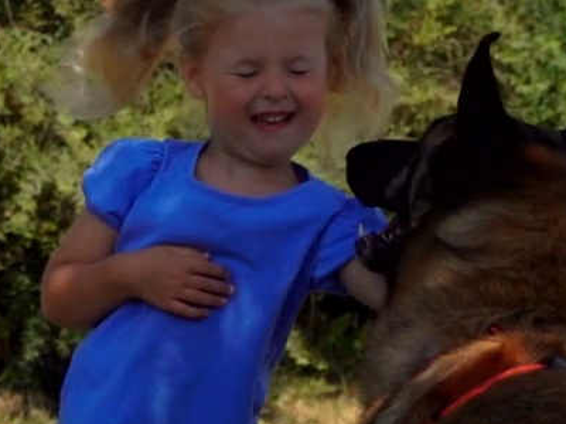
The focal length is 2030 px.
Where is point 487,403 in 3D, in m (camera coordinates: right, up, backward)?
(0.33, -0.31, -3.28)

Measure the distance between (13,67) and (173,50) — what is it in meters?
6.23

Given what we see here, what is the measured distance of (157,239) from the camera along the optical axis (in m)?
4.19

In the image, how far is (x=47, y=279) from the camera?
4268 millimetres

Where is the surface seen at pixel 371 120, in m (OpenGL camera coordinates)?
(0.20, 0.21, -4.61)

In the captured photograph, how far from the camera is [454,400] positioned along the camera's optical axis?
341 cm

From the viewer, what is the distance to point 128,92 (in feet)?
15.5

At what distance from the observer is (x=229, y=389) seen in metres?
4.14

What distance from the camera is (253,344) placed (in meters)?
4.16

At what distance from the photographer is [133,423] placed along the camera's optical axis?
411cm

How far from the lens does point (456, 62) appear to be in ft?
38.3

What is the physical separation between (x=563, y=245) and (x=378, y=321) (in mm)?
407

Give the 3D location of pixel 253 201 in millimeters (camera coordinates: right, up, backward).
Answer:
(-59, 22, -4205)

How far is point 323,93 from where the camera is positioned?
14.1ft
